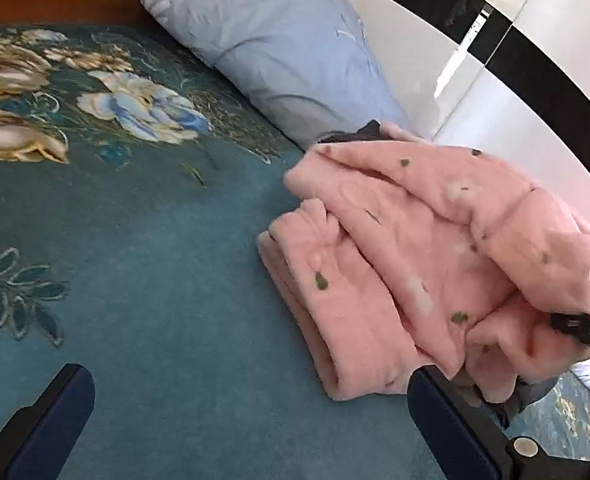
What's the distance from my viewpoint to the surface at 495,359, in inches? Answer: Somewhere near 10.7in.
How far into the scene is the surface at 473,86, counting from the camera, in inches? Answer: Roughly 58.9in.
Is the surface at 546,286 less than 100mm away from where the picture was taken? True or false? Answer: False
